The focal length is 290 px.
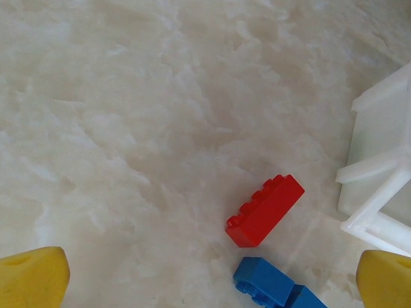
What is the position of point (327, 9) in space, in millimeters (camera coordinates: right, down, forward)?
(154, -183, 364)

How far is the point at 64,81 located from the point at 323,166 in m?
0.247

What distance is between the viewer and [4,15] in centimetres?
24.0

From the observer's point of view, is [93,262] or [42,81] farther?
[42,81]

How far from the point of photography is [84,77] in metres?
0.244

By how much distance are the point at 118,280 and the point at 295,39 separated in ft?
0.997

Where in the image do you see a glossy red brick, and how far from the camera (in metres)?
[265, 210], 0.218 metres

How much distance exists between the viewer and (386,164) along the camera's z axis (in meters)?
0.225

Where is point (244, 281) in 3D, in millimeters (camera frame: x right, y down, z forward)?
(28, 93, 210)

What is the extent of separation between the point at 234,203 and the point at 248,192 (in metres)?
0.017

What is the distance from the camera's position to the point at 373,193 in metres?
0.224

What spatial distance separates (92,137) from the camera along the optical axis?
23.0 cm

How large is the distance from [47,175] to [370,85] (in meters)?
0.353

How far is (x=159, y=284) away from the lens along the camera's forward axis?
0.210 meters

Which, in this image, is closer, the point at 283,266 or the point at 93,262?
the point at 93,262

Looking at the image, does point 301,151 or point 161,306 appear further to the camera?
point 301,151

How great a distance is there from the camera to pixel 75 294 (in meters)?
0.193

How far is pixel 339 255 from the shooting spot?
0.259 metres
